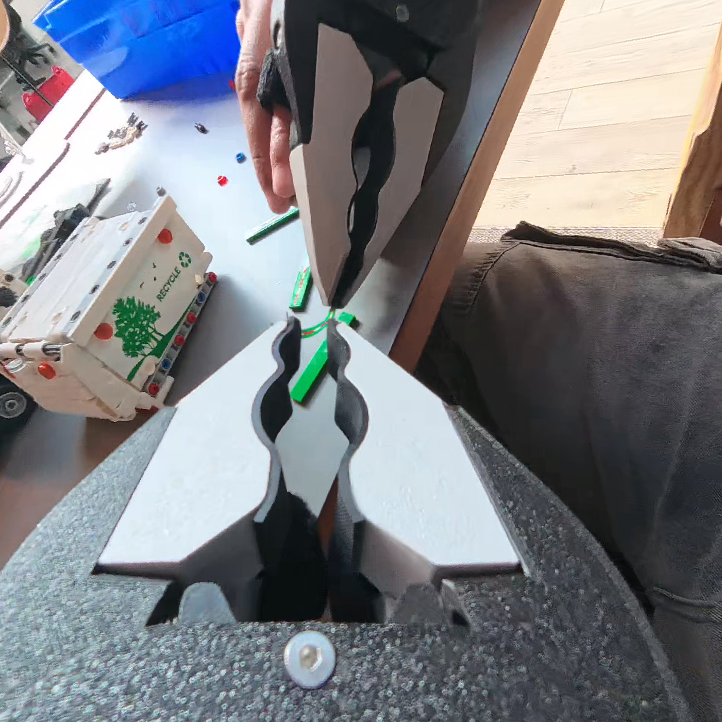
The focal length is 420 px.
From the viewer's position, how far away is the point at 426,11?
0.17 m

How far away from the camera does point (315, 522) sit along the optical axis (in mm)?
159

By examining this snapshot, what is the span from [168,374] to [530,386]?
288 mm

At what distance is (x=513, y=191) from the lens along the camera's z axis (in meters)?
1.17

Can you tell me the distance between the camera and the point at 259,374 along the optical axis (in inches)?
4.10

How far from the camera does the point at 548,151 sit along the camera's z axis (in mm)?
1183

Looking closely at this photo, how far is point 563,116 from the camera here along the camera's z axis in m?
1.22

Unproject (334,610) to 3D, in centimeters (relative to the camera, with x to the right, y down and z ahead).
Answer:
(-1.1, 9.2, 14.9)

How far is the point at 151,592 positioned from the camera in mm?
56

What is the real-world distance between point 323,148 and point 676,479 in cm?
27.3

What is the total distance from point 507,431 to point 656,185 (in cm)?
92.6

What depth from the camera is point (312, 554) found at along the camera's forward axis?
0.511 ft

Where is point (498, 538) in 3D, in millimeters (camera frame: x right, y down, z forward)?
(22, 29, 70)

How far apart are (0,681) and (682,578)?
0.982ft

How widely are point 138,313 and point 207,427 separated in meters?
0.15

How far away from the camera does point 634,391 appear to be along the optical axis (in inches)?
11.89

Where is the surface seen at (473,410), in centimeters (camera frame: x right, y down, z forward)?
(11.2, 5.2, 43.7)

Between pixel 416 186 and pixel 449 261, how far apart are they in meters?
0.04
